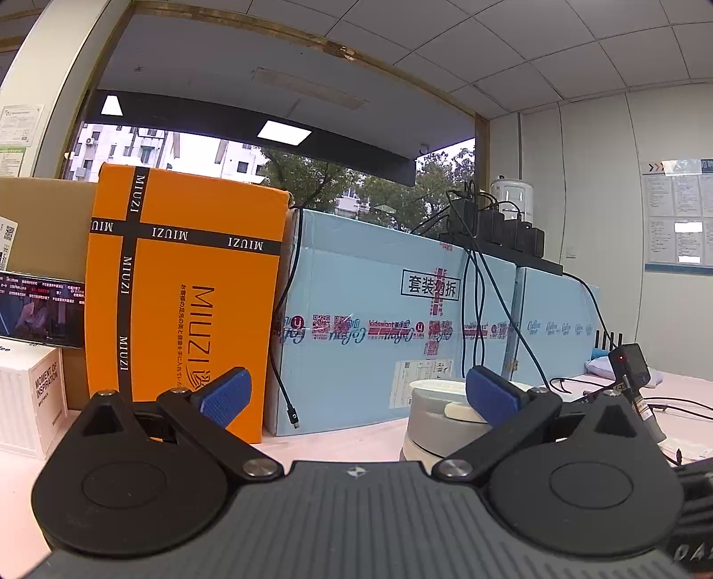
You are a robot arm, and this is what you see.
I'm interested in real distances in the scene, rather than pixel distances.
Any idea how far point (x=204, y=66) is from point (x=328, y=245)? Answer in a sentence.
The distance from point (x=204, y=66) to point (x=328, y=245) is 3.19 meters.
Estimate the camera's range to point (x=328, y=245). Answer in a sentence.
The z-distance from the camera to point (x=328, y=245) is 0.41 meters.
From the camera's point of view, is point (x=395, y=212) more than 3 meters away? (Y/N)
Y
